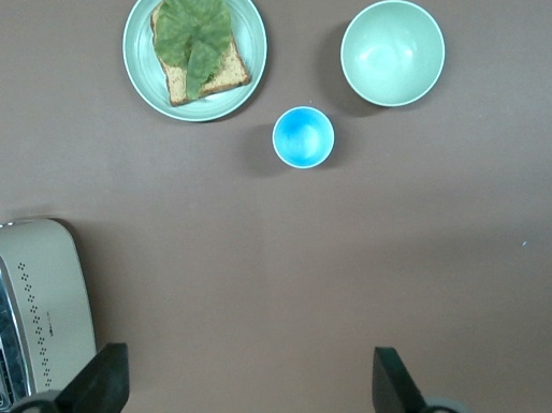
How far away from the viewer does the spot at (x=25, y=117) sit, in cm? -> The depth is 60.8 cm.
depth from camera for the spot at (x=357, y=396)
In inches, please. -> The camera is 25.4 in from the spot at (x=357, y=396).
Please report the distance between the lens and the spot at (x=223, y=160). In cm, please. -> Close to 61.2 cm.
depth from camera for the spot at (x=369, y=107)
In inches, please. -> Estimated at 23.7 in.
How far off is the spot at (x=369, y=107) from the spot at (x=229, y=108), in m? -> Roughly 0.202 m in a straight line.
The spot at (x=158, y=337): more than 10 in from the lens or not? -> yep
